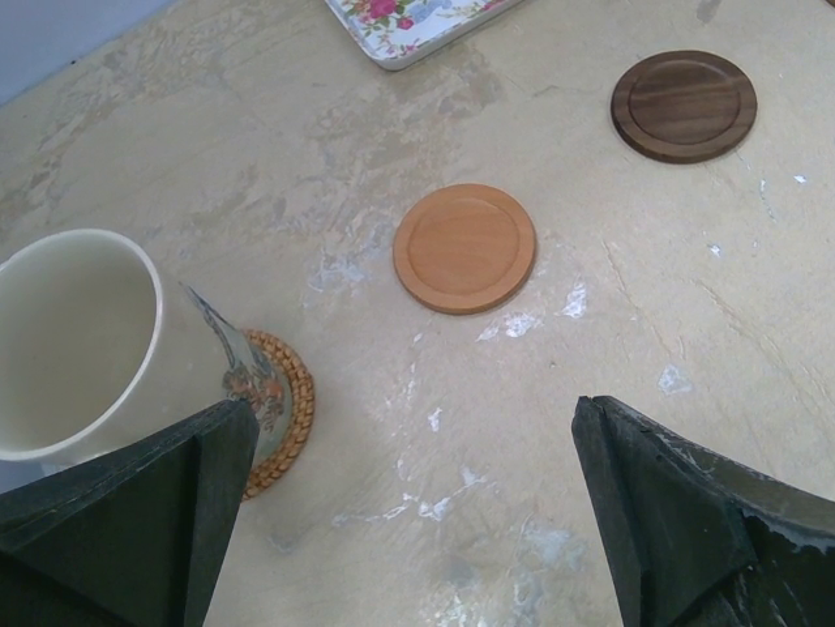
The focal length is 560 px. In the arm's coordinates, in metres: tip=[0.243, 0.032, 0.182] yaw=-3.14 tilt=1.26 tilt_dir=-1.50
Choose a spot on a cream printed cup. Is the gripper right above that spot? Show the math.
Cream printed cup: at (90, 352)
Going straight down, the gripper lands at: (495, 495)
Offset right in the image ≈ -0.178 m
Offset up in the image ≈ 0.056 m
Image right, in the arm's axes = (cos(yaw), sin(yaw)) = (cos(-3.14), sin(-3.14)) = (-1.000, -0.002)
Image up, in the arm's axes = (-sin(yaw), cos(yaw)) = (0.002, -1.000)
Move = offset right · image right + offset up · image up = -0.178 · (-1.000, -0.002) + 0.056 · (0.002, -1.000) = (0.178, -0.056) m
Target = tip + move = (0.243, 0.032) + (0.178, -0.056) = (0.421, -0.024) m
Distance to move = √(0.178² + (-0.056)²) = 0.187 m
Lined up (within 0.02 m)? 0.187 ≥ 0.02, so no
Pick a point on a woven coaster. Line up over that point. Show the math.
Woven coaster: at (286, 453)
Going straight down, the gripper lands at: (495, 495)
Offset right in the image ≈ -0.119 m
Offset up in the image ≈ 0.024 m
Image right, in the arm's axes = (cos(yaw), sin(yaw)) = (cos(-3.14), sin(-3.14)) = (-1.000, -0.002)
Image up, in the arm's axes = (-sin(yaw), cos(yaw)) = (0.002, -1.000)
Move = offset right · image right + offset up · image up = -0.119 · (-1.000, -0.002) + 0.024 · (0.002, -1.000) = (0.119, -0.024) m
Target = tip + move = (0.243, 0.032) + (0.119, -0.024) = (0.362, 0.008) m
Distance to move = √(0.119² + (-0.024)²) = 0.121 m
Lined up already (within 0.02 m)? 0.121 ≥ 0.02, so no
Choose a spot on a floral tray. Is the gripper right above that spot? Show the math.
Floral tray: at (402, 29)
Going straight down, the gripper lands at: (495, 495)
Offset right in the image ≈ -0.058 m
Offset up in the image ≈ 0.349 m
Image right, in the arm's axes = (cos(yaw), sin(yaw)) = (cos(-3.14), sin(-3.14)) = (-1.000, -0.002)
Image up, in the arm's axes = (-sin(yaw), cos(yaw)) = (0.002, -1.000)
Move = offset right · image right + offset up · image up = -0.058 · (-1.000, -0.002) + 0.349 · (0.002, -1.000) = (0.059, -0.349) m
Target = tip + move = (0.243, 0.032) + (0.059, -0.349) = (0.302, -0.317) m
Distance to move = √(0.059² + (-0.349)²) = 0.354 m
Lined up (within 0.02 m)? 0.354 ≥ 0.02, so no
